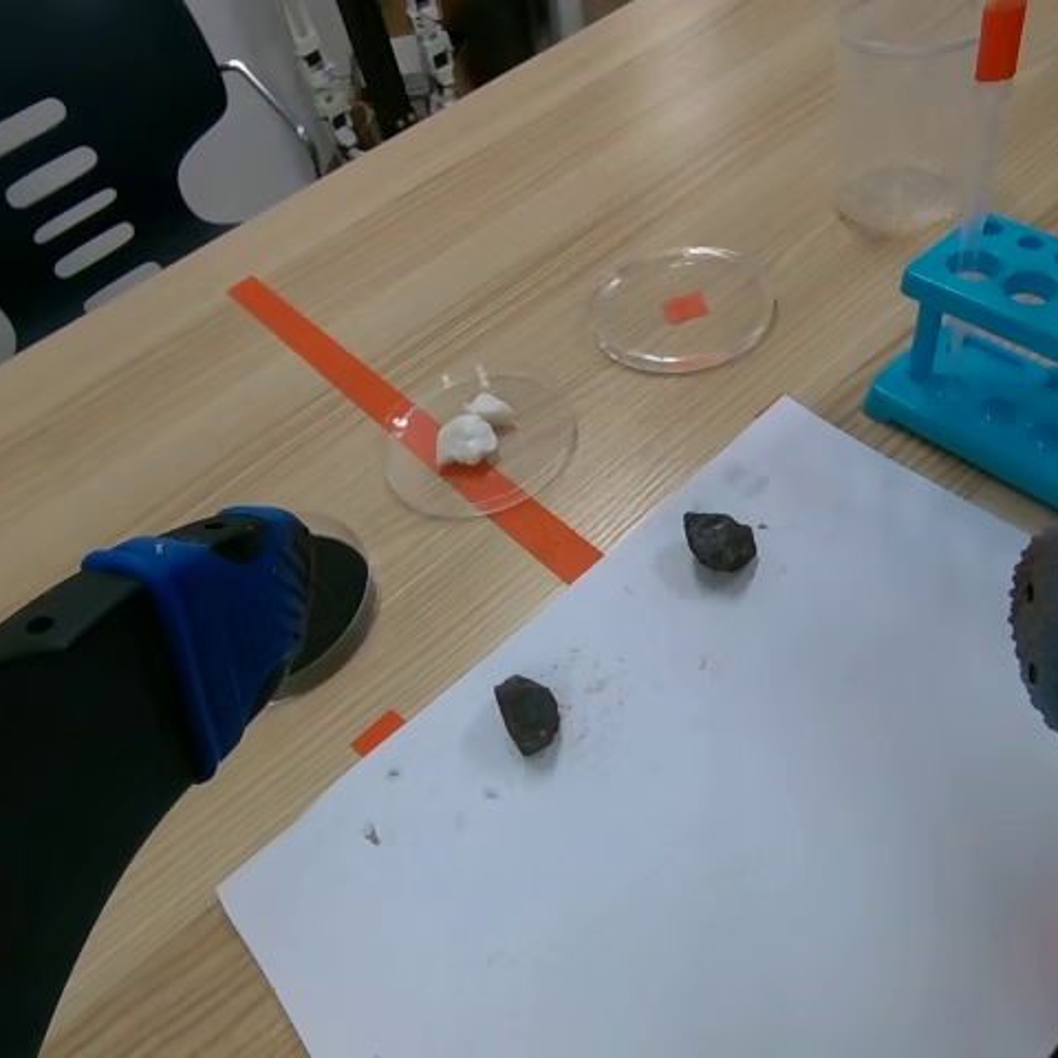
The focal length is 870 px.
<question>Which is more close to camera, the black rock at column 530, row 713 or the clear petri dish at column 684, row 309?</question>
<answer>The black rock</answer>
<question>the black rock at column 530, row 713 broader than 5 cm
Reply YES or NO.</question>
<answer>NO</answer>
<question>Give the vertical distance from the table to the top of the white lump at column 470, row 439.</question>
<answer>1.6 cm</answer>
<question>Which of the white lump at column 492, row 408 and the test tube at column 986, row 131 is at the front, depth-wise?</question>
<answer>The test tube</answer>
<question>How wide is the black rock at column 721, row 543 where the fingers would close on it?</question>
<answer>2.5 cm</answer>
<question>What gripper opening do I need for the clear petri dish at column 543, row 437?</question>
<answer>9.1 cm</answer>
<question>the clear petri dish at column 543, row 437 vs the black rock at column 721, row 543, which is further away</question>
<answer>The clear petri dish</answer>
